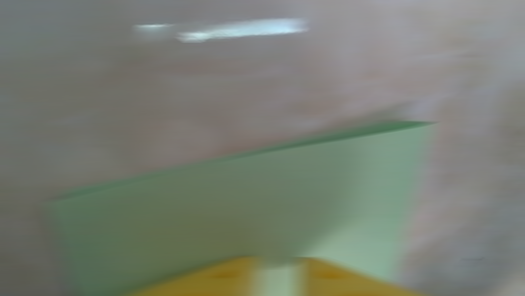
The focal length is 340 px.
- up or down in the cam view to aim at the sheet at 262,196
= up
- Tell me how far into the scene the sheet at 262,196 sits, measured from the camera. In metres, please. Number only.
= 0.086
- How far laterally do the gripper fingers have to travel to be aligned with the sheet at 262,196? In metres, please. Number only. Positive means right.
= -0.004
